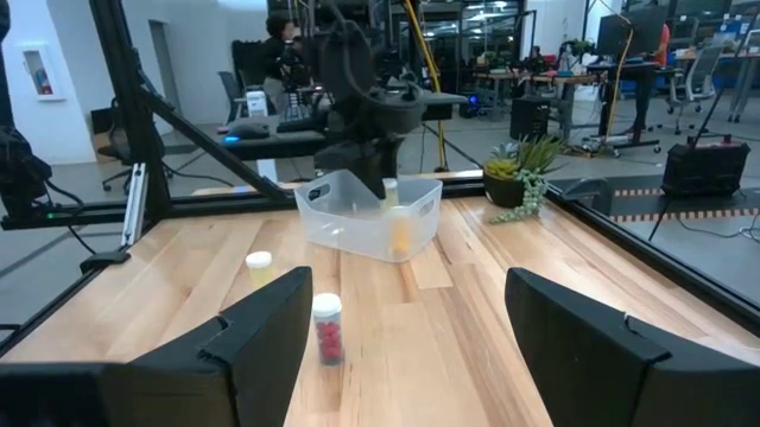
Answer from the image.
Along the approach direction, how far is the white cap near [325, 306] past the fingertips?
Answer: 19.1 cm
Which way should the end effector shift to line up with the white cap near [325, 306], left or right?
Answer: left
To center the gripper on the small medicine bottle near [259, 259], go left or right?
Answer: left
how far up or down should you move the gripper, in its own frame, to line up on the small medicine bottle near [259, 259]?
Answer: down 13.6 cm
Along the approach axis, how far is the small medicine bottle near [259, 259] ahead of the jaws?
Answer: 28.3 cm
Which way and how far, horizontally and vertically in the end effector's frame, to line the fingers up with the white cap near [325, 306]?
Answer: left 5.5 cm, down 13.5 cm
